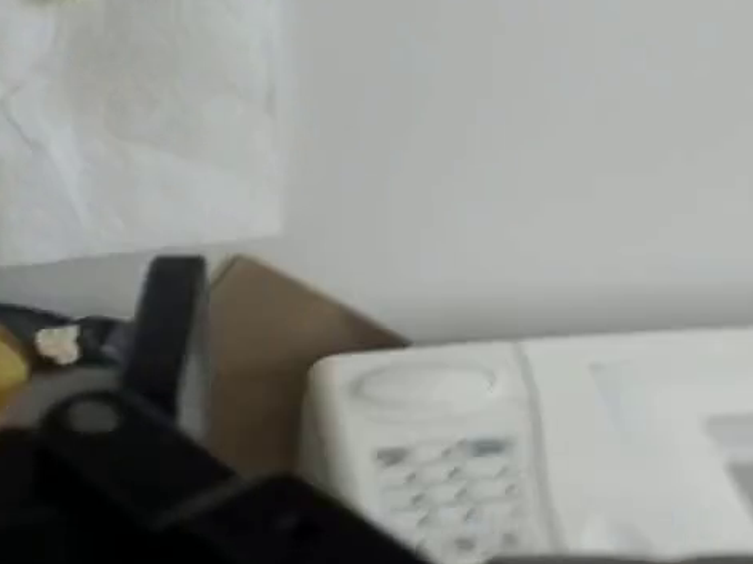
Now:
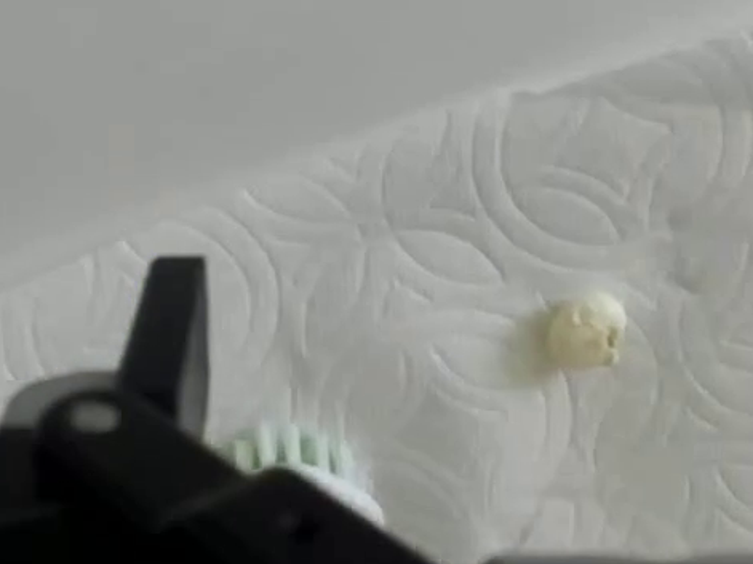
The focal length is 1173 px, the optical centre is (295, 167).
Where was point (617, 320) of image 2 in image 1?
out of view
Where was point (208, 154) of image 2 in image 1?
out of view
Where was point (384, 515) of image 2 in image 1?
out of view
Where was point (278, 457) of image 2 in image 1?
out of view
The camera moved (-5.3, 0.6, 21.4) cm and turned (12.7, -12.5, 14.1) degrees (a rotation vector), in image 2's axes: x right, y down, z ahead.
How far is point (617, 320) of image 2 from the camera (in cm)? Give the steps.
Same point in image 1: out of view, so can't triangulate
Depth: about 25.2 cm
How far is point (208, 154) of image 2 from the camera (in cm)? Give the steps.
Same point in image 1: out of view, so can't triangulate
Depth: about 24.5 cm
